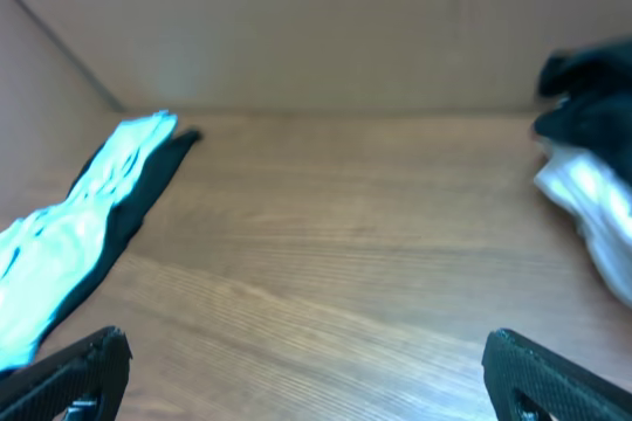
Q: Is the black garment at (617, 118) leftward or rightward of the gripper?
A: Right.
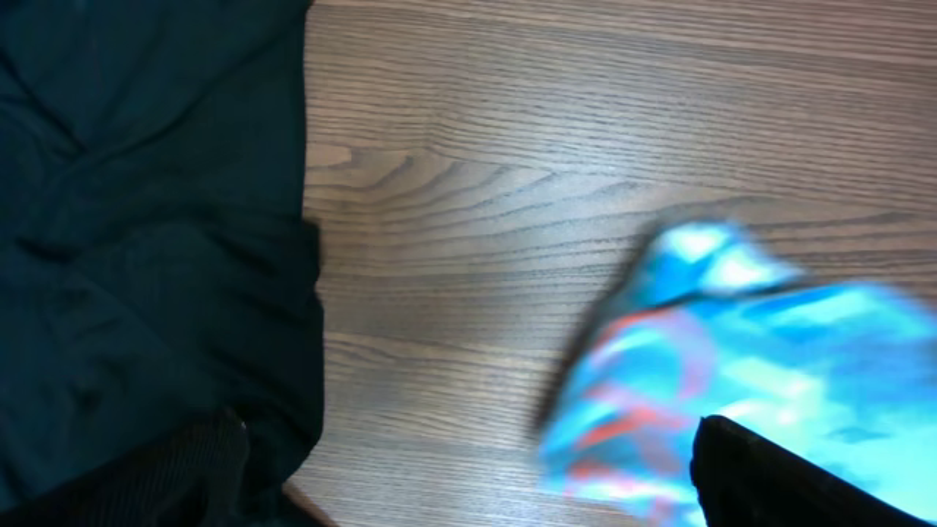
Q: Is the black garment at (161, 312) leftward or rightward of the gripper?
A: Left.
